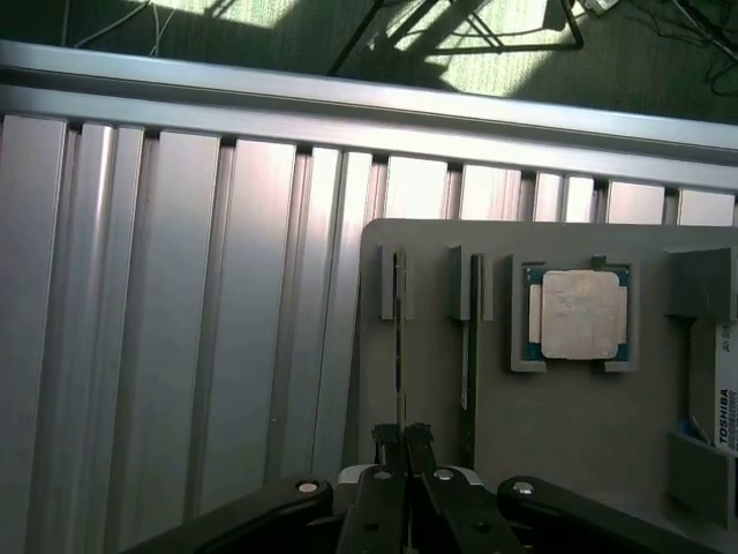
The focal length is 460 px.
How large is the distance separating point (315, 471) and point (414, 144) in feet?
0.585

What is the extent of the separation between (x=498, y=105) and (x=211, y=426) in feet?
0.741

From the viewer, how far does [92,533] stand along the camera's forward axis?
231 mm

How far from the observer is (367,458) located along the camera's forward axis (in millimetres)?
228

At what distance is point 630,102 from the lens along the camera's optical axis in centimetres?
109.5

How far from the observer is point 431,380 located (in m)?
0.231

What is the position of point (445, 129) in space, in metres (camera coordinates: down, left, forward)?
(-0.082, -0.042, 0.242)

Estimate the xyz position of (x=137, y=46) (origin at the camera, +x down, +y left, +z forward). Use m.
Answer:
(-0.555, 0.541, 1.057)

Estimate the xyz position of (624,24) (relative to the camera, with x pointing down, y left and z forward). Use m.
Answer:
(-0.632, -0.629, 1.101)

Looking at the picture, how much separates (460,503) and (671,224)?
0.228 m

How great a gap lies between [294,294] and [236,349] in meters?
0.041

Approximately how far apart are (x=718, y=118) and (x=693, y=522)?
123.2 cm

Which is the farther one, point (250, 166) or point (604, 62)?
point (604, 62)

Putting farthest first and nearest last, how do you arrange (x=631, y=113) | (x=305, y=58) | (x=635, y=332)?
(x=305, y=58)
(x=631, y=113)
(x=635, y=332)

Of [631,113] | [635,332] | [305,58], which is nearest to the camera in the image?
[635,332]

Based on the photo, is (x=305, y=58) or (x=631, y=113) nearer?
(x=631, y=113)

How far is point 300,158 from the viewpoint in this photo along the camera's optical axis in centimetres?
24.0

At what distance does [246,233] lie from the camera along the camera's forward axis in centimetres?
23.5

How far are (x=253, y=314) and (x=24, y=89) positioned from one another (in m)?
0.166

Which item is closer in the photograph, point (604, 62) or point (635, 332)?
point (635, 332)

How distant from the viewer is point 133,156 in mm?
234

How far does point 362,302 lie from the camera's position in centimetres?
23.4

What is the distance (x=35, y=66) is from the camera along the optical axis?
9.09 inches
